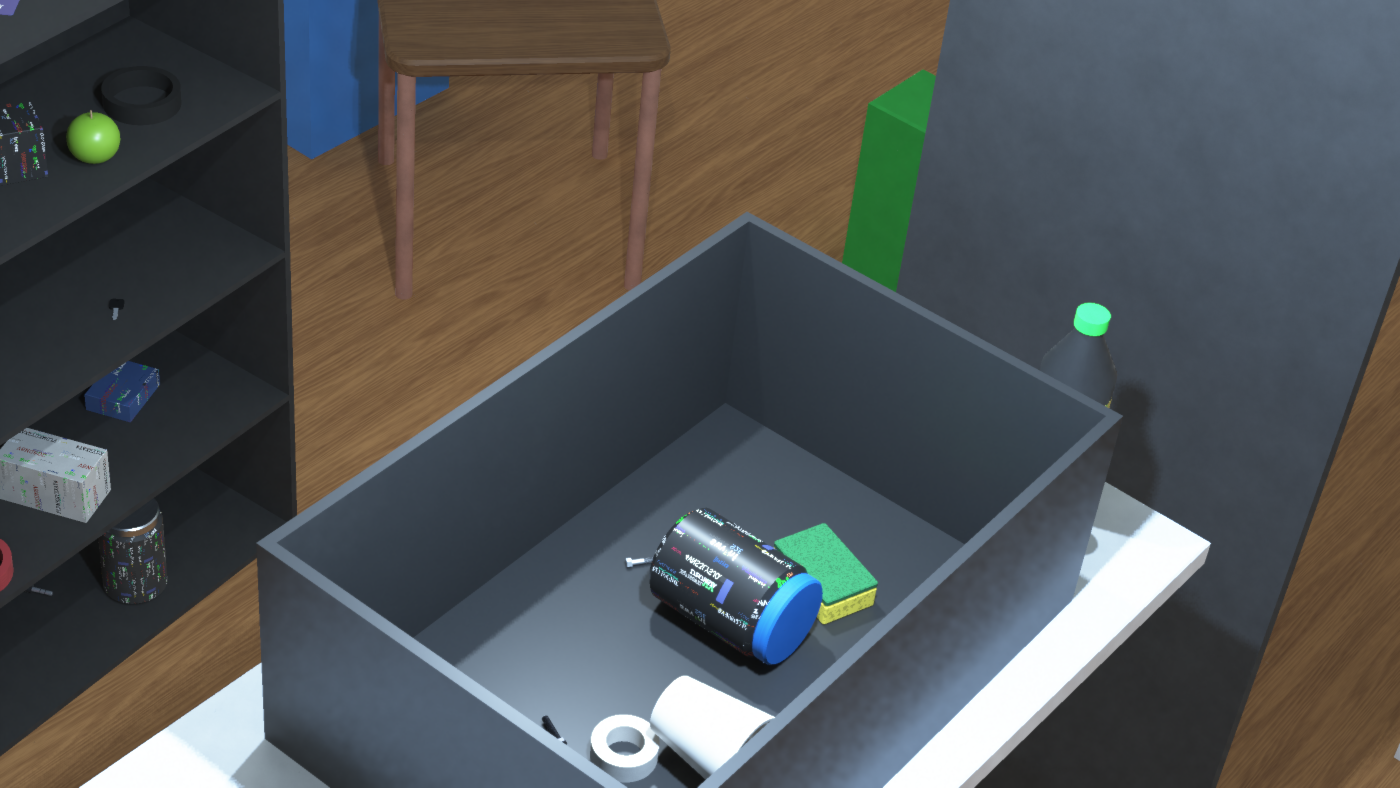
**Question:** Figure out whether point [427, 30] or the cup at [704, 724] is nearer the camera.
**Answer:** The cup at [704, 724]

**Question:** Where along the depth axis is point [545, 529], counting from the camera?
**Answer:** ~2.09 m

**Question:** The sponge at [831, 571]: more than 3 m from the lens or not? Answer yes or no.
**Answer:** No

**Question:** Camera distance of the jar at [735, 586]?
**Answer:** ~1.96 m

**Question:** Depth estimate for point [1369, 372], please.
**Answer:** ~3.93 m

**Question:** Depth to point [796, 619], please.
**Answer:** ~1.98 m

